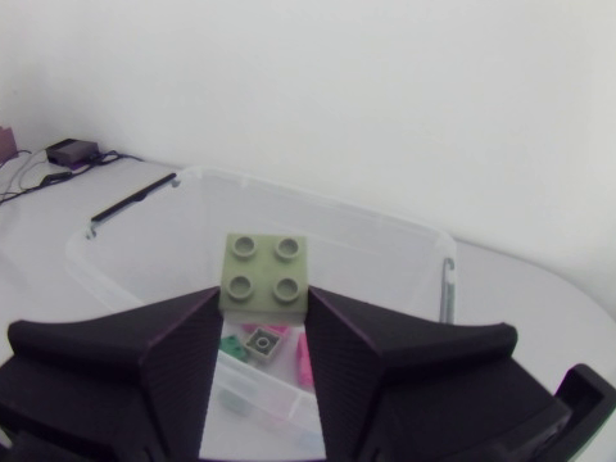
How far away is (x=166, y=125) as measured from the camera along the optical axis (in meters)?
0.657

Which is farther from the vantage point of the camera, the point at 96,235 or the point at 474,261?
the point at 474,261

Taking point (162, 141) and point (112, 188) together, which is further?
point (162, 141)

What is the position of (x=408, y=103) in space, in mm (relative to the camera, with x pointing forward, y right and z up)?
(459, 184, 220)

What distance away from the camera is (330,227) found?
0.271m

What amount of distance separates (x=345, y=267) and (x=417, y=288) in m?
0.072

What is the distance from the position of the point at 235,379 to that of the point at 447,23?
1.785 ft

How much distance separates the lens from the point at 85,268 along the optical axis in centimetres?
15.7

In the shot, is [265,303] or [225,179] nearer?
[265,303]

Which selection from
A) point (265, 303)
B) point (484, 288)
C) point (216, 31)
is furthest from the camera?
point (216, 31)

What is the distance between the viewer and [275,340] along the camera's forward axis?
0.315m

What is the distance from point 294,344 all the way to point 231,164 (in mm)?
468

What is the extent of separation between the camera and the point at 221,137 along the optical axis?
2.054 ft

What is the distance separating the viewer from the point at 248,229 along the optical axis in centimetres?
30.7

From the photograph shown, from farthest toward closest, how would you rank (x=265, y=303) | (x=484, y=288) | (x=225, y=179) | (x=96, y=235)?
(x=484, y=288) > (x=225, y=179) > (x=96, y=235) > (x=265, y=303)

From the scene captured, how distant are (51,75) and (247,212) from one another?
1.181 m

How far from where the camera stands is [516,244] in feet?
1.686

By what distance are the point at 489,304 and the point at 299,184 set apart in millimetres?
450

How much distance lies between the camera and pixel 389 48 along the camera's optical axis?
416 millimetres

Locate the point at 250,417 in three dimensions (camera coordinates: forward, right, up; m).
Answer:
(0.250, -0.051, -0.191)

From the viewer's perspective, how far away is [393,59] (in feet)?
1.397

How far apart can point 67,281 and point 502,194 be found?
791 mm

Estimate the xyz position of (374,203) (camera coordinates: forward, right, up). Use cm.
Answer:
(59.0, 13.7, 5.5)
